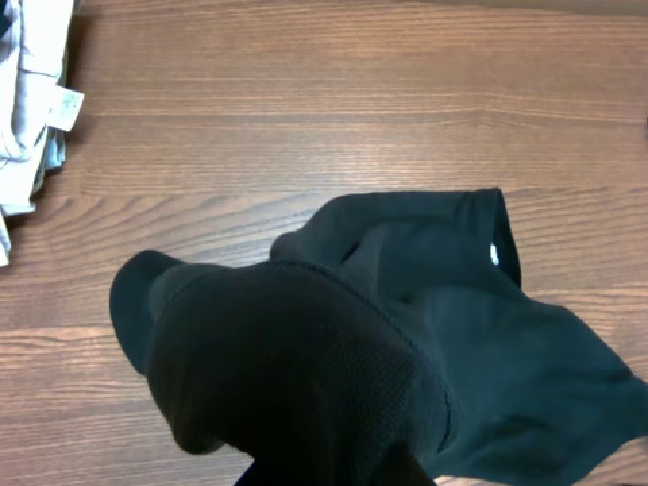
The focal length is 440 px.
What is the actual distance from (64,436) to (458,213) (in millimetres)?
420

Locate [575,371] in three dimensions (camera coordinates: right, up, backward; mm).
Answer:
(262, -134, -441)

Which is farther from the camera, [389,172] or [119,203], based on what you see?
[389,172]

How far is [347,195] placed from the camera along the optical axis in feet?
1.544

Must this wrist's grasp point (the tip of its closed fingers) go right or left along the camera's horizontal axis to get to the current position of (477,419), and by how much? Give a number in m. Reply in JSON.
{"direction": "right", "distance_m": 0.146}

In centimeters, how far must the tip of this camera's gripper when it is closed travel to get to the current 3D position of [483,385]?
38.4

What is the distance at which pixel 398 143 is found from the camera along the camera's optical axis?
0.496m

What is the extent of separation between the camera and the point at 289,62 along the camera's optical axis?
0.504m

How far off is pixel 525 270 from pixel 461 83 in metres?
0.239

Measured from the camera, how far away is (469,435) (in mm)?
414

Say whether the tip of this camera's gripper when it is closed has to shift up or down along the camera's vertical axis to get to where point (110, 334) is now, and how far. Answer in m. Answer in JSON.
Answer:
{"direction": "down", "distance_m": 0.049}

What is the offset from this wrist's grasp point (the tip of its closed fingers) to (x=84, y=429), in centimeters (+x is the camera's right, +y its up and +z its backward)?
(-20.9, -12.7, -28.8)

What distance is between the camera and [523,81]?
0.542 m

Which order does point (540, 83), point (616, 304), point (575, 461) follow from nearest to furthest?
point (575, 461) → point (616, 304) → point (540, 83)

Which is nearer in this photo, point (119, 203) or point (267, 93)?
point (119, 203)

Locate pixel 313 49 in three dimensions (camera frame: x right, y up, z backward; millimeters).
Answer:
(-11, 226, -512)

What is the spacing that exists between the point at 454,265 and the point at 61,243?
15.14 inches

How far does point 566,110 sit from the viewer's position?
0.540 meters

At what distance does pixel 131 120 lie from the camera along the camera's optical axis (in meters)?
0.461

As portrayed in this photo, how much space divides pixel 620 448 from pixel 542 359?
12.4 cm

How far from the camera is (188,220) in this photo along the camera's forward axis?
1.447 ft

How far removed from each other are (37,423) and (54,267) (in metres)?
0.135

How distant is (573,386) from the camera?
0.439 meters

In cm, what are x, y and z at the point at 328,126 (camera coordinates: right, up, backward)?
(0.6, 13.0, -48.9)

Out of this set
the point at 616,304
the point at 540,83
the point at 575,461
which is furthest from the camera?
the point at 540,83

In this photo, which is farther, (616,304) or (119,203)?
(616,304)

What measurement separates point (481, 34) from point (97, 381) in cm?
58.2
